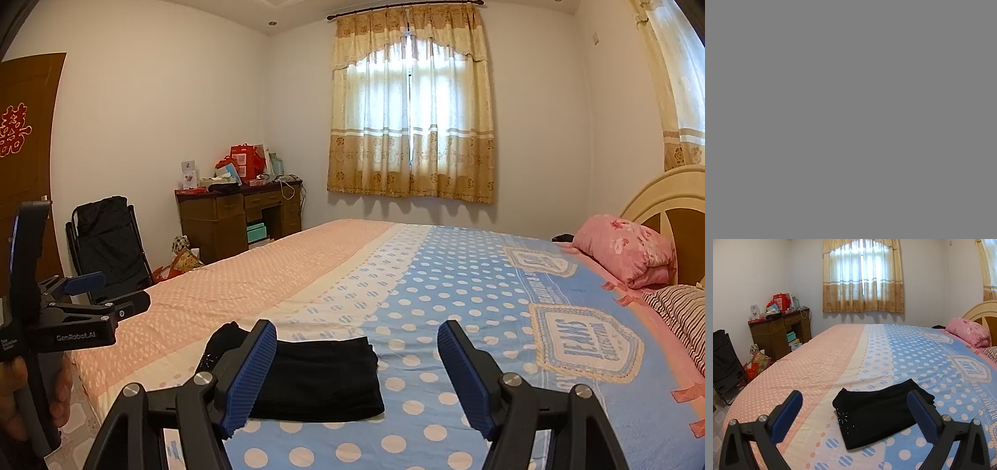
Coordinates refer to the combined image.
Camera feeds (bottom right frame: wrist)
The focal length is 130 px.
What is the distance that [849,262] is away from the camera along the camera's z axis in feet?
6.27

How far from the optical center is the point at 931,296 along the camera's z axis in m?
1.89

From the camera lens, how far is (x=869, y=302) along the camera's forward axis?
215.7cm

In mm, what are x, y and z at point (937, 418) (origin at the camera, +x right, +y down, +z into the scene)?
(56, 43, 63)

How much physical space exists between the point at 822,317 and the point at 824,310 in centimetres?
18.2

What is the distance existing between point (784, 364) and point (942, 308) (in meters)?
2.65

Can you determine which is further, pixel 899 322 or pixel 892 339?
pixel 899 322

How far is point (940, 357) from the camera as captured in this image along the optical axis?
2.110 ft

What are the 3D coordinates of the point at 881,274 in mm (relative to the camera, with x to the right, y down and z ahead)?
(471, -1446, 1914)

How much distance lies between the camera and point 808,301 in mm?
2387

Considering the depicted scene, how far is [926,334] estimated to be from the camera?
1134 millimetres

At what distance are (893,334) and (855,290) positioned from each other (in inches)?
57.39

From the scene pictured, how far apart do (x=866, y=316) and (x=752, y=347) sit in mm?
2133

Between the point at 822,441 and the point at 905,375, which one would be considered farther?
the point at 905,375

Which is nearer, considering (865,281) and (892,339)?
(892,339)

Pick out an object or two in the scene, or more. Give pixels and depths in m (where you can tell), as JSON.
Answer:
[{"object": "black folding chair", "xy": [720, 363]}, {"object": "bed", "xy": [837, 355], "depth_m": 0.714}, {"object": "pink pillow", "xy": [969, 334]}, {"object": "wooden desk", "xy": [781, 332], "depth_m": 1.707}]

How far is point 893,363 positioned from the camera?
2.007 ft

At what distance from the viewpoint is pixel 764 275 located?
61.54 inches
